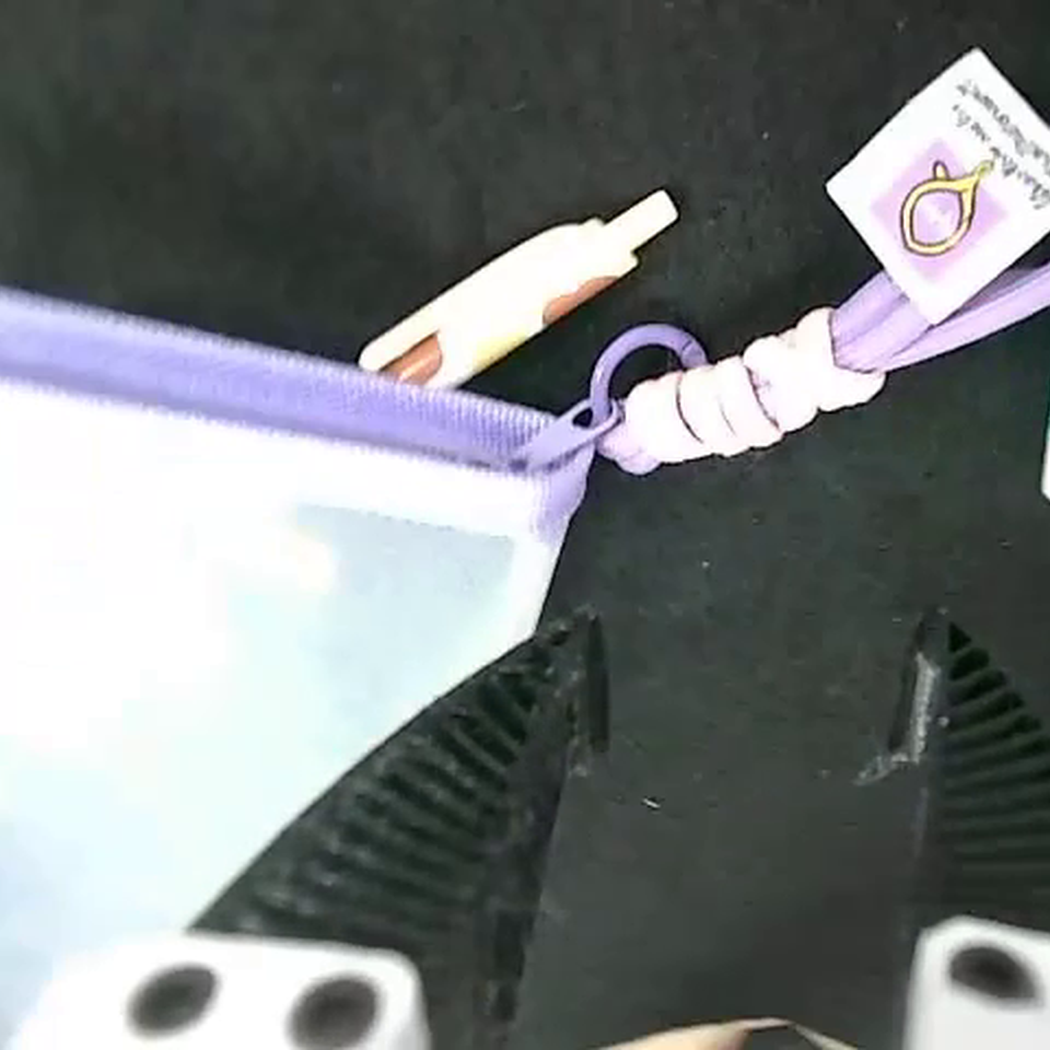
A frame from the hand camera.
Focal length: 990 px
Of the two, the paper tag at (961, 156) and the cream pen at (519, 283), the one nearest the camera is the paper tag.
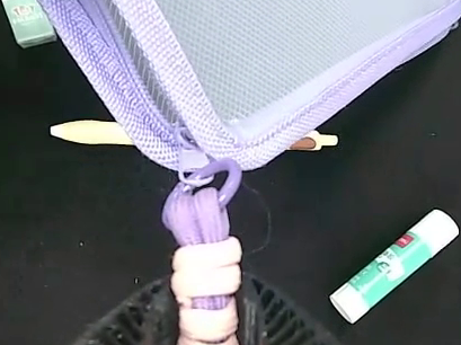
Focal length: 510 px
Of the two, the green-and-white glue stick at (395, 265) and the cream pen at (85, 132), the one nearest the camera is the cream pen.
